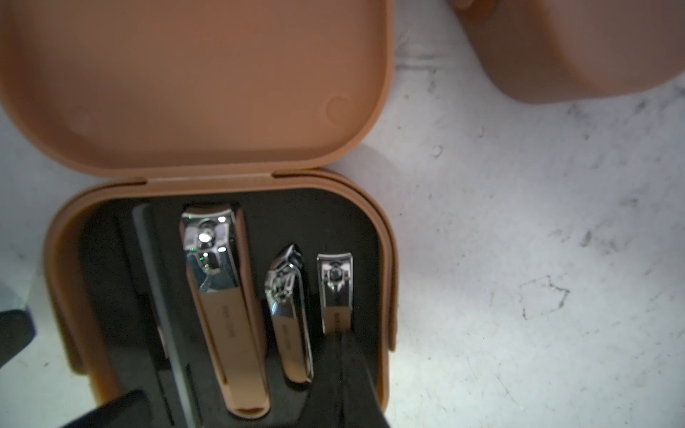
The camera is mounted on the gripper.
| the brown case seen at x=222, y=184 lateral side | left |
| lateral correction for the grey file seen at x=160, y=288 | 2.4 inches to the left |
